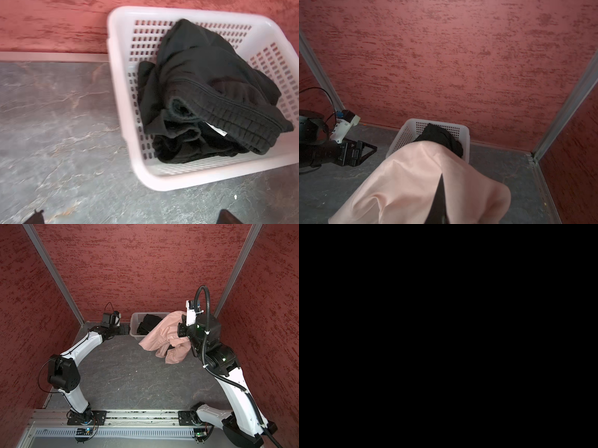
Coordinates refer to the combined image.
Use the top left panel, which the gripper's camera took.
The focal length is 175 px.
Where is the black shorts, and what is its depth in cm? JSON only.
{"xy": [207, 88], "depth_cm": 26.6}
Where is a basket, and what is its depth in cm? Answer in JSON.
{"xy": [118, 96], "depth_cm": 22.5}
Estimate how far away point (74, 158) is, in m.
0.287
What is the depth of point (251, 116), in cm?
24.6
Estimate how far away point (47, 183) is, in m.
0.266
